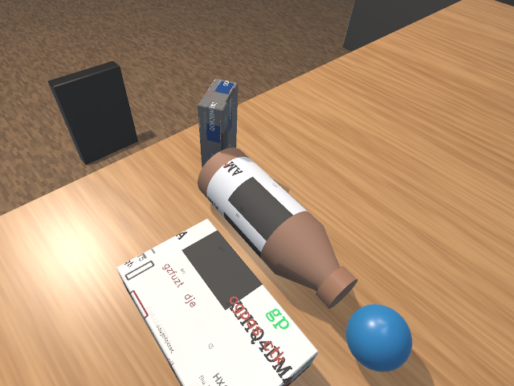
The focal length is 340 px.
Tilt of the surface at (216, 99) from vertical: 90°
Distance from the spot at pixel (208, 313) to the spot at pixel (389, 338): 0.117 m
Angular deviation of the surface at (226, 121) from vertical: 0°
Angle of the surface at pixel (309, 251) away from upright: 60°
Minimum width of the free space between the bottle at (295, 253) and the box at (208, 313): 0.016 m
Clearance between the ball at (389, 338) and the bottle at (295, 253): 0.013 m
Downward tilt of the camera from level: 48°
